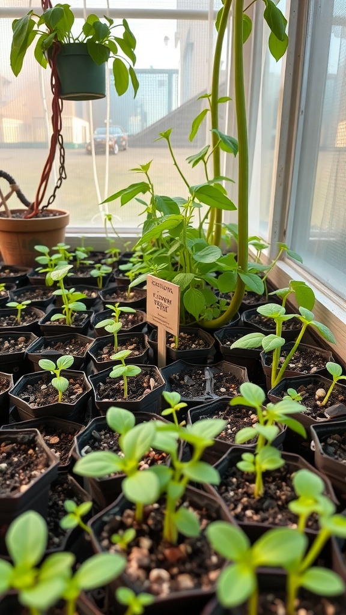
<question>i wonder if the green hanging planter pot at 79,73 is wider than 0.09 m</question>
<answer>Yes.</answer>
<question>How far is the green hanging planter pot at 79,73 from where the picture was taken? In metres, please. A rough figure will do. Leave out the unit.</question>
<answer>1.5</answer>
